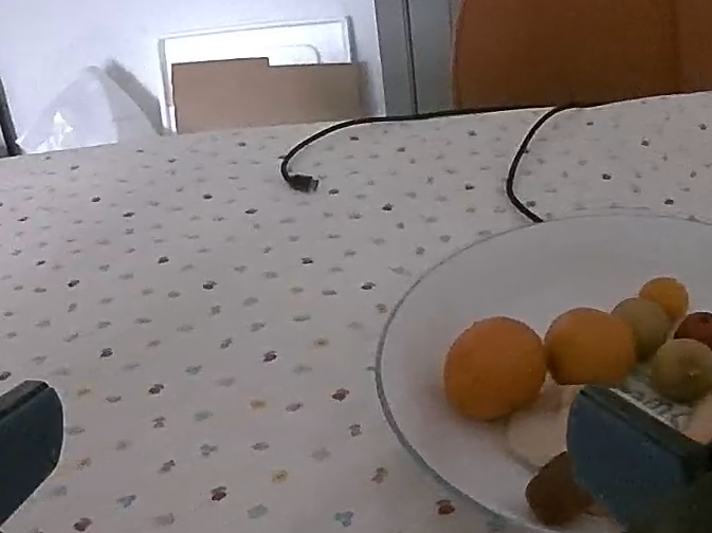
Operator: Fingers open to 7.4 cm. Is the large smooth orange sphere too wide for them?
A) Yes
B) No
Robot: B
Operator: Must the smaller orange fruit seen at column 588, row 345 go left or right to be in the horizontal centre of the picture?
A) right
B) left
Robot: B
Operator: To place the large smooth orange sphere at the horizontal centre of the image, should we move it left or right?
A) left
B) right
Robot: A
